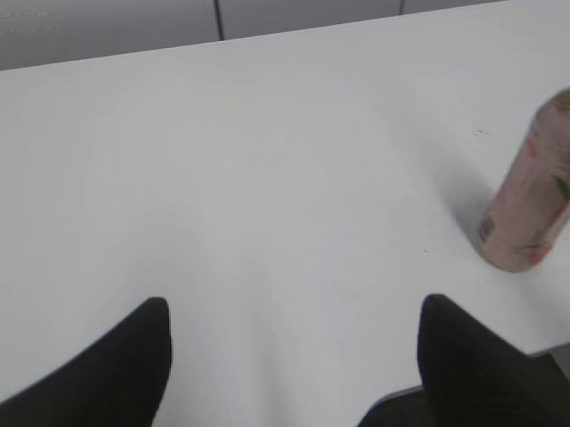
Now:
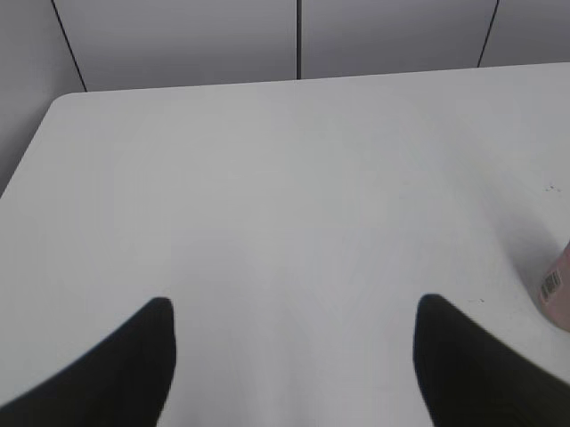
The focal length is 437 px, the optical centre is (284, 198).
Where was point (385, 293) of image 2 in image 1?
[334, 257]
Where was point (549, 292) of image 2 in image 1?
[485, 235]
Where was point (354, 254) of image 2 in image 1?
[301, 223]
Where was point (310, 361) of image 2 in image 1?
[269, 337]
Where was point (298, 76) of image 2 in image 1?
[222, 39]
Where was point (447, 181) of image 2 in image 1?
[383, 136]
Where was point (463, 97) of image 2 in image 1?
[390, 48]
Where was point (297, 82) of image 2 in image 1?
[222, 45]
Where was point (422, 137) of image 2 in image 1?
[355, 94]
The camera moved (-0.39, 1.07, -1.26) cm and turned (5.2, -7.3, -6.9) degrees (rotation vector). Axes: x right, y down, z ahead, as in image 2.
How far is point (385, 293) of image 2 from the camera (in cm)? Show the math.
In image 1: (334, 257)
Lens distortion: small
With the camera's turn undone = (334, 257) rotated by (-5.2, 7.3, 6.9) degrees = (383, 309)
Shift in y = 309 - 293 = 16 px
Pixels from centre = 309 - 198 = 111 px
Depth = (focal length * move down - pixels from centre * move ahead) / shift = (437 * 1.07 - 111 * (-1.26)) / 16 = (467.59 - (-139.86)) / 16 = 607.45 / 16 = 38.0 cm
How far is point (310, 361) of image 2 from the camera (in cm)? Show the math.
In image 1: (269, 337)
Lens distortion: small
With the camera's turn undone = (269, 337) rotated by (-5.2, 7.3, 6.9) degrees = (305, 383)
Shift in y = 383 - 361 = 22 px
Pixels from centre = 383 - 198 = 185 px
Depth = (focal length * move down - pixels from centre * move ahead) / shift = (437 * 1.07 - 185 * (-1.26)) / 22 = (467.59 - (-233.1)) / 22 = 700.69 / 22 = 31.8 cm
